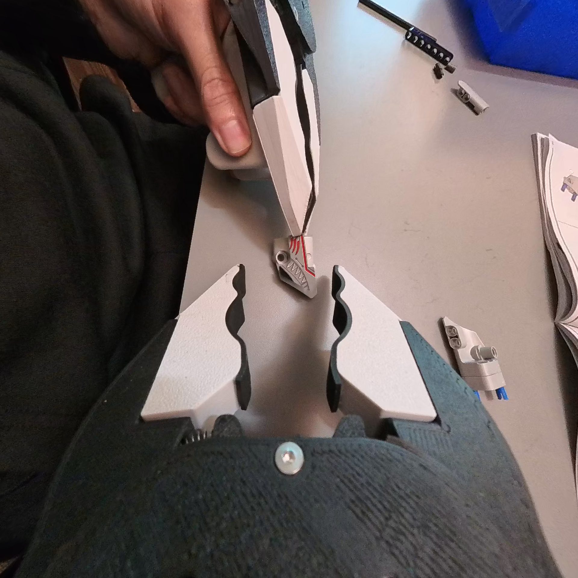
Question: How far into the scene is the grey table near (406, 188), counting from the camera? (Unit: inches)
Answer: 7.8

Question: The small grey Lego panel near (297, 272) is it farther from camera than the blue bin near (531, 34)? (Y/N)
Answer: N

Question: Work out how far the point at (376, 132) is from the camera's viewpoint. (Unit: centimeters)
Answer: 21.2

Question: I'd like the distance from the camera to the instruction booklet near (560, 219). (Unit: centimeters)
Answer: 20.9

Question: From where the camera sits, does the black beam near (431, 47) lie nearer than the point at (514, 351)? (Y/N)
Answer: N

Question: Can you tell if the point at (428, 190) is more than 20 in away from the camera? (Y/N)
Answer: N

